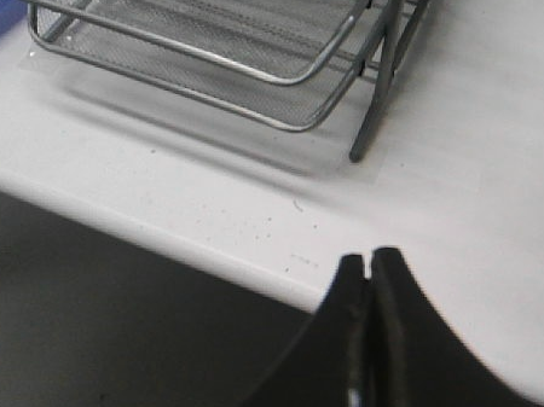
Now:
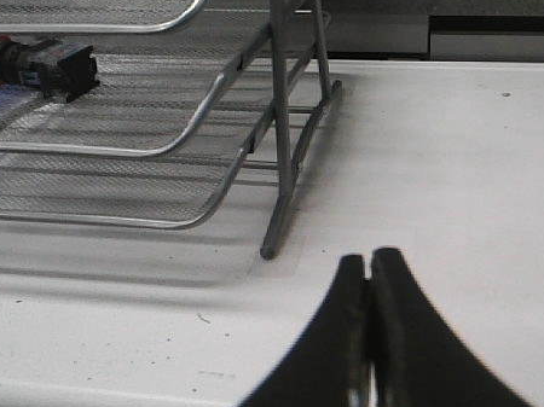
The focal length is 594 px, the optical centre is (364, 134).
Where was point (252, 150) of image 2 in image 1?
[361, 73]
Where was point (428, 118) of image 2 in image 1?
[525, 32]
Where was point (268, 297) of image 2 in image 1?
[351, 199]
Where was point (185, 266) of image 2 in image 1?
[286, 151]
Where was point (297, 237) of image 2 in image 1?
[382, 144]
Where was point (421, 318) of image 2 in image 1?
on the gripper
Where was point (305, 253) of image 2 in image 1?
[386, 162]
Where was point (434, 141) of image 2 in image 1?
[525, 63]
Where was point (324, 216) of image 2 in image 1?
[408, 127]
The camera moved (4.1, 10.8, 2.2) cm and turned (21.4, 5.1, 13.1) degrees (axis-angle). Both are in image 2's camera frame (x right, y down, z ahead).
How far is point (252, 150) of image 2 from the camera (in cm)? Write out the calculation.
Match in image 1: (361, 73)
Lens distortion: small
Without the rotation = (361, 73) rotated by (-21.4, -5.1, -13.1) degrees = (319, 306)
Shift in y = 306 - 150 = 156 px
Pixels from centre = 306 - 134 = 172 px
Depth = (focal length × move down - pixels from centre × move ahead) / shift = (594 × 10.8 - 172 × 2.2) / 156 = (6415.2 - 378.4) / 156 = 6036.8 / 156 = 38.7 cm
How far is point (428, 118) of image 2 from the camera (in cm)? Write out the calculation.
Match in image 1: (525, 32)
Lens distortion: small
Without the rotation = (525, 32) rotated by (-21.4, -5.1, -13.1) degrees = (467, 227)
Shift in y = 227 - 118 = 109 px
Pixels from centre = 227 - 134 = 93 px
Depth = (focal length × move down - pixels from centre × move ahead) / shift = (594 × 10.8 - 93 × 2.2) / 109 = (6415.2 - 204.6) / 109 = 6210.6 / 109 = 57.0 cm
